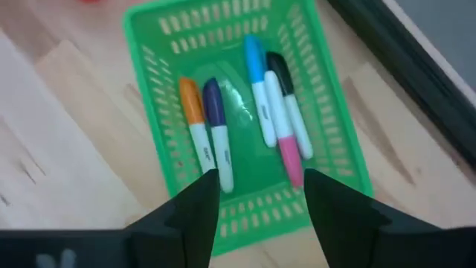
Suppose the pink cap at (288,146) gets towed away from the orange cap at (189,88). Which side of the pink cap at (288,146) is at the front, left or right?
right
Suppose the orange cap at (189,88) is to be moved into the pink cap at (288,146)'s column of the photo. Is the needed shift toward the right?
yes
